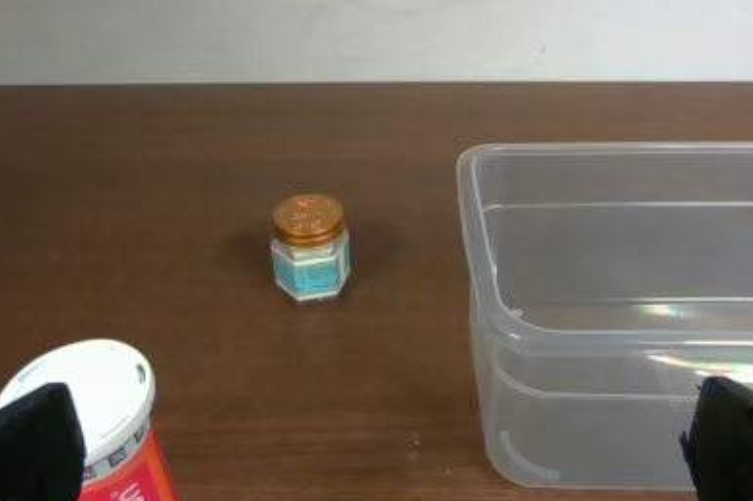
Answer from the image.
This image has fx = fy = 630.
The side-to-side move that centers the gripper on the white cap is 75 millimetres to the left.
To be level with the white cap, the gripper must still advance 56 millimetres.
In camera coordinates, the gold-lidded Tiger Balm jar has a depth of 340 millimetres.
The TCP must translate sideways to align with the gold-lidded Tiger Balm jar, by 44 millimetres to the left.
